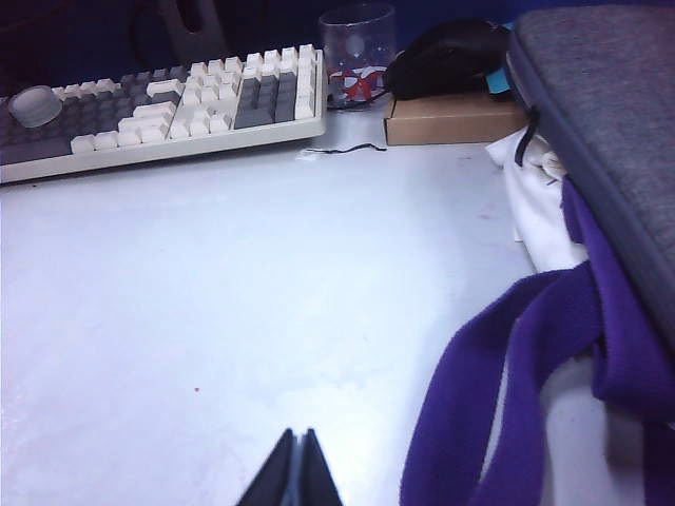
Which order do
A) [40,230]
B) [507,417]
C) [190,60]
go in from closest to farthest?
[507,417], [40,230], [190,60]

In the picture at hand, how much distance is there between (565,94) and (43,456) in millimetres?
348

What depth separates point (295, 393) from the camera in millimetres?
259

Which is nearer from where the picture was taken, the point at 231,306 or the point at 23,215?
the point at 231,306

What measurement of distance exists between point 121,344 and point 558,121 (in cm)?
29.5

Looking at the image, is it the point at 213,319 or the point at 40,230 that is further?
the point at 40,230

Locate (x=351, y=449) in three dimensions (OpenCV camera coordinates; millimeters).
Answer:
(4, 95, 231)

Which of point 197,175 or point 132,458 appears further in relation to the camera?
point 197,175

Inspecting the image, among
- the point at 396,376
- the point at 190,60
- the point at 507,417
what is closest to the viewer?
the point at 507,417

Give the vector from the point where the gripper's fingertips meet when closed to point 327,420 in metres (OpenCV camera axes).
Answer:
(0.001, 0.049, 0.149)

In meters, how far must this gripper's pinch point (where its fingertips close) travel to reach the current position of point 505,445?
0.119

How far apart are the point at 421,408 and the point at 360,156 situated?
0.921 feet

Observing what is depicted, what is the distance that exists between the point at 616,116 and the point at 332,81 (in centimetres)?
33.5

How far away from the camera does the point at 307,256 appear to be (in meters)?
0.348

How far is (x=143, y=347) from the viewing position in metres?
0.300

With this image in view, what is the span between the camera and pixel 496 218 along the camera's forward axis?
1.158 ft

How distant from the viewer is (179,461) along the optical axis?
0.238m

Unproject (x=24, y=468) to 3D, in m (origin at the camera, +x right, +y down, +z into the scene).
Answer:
(-0.163, 0.111, 0.244)

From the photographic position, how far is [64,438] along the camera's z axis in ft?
0.839

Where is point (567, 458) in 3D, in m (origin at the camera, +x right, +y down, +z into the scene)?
(0.099, 0.092, 0.214)

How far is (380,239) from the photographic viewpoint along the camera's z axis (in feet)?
1.156

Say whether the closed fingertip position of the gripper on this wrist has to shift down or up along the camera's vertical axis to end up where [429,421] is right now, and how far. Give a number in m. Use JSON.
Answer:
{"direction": "down", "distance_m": 0.040}

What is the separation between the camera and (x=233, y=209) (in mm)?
411

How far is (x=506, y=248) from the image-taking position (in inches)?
12.85

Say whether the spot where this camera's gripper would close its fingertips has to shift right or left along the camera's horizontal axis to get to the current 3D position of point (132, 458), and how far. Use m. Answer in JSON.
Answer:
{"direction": "left", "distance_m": 0.097}

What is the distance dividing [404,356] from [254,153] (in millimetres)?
299

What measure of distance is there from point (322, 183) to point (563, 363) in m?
0.255
